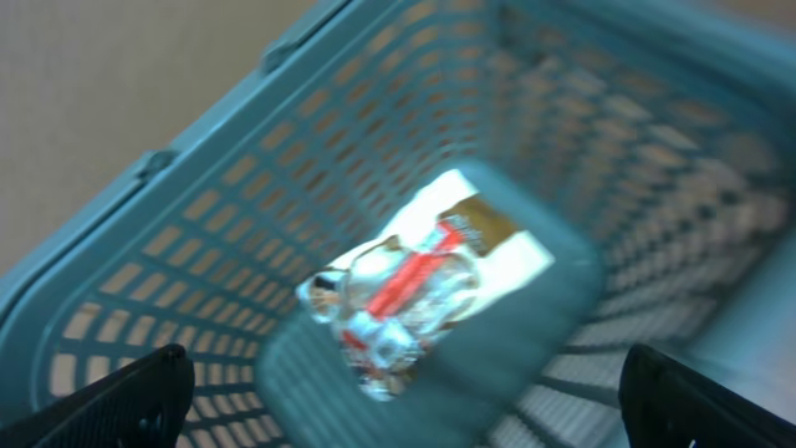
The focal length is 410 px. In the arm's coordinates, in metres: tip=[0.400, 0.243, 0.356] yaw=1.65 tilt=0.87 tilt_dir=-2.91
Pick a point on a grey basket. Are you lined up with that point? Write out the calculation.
Grey basket: pixel (603, 107)
Spot straight below the gripper: (456, 390)
Offset right in the picture ≈ 0.122 m
Offset up in the picture ≈ 0.186 m
Picture right, in the arm's axes = (cos(yaw), sin(yaw)) = (cos(1.65), sin(1.65)) = (-0.079, 0.997)
Picture up, in the arm's axes = (-sin(yaw), cos(yaw)) = (-0.997, -0.079)
Move = offset right × picture right + offset up × picture up = 0.122 × (-0.079, 0.997) + 0.186 × (-0.997, -0.079) = (-0.195, 0.107) m
New position = tip + move = (0.400, 0.243) + (-0.195, 0.107) = (0.205, 0.350) m
Length of the move = √((-0.195)² + 0.107²) = 0.222 m
Lined up (within 0.02 m)? 0.222 ≥ 0.02, so no
